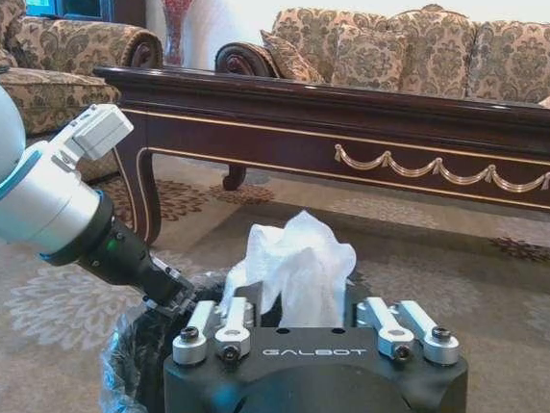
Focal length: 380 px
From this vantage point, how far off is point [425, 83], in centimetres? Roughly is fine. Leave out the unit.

235

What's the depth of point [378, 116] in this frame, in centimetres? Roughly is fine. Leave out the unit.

82

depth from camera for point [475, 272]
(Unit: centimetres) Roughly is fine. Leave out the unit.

117

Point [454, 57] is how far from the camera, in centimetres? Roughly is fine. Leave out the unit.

230

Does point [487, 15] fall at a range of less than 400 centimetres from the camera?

Yes.

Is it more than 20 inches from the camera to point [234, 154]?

Yes.

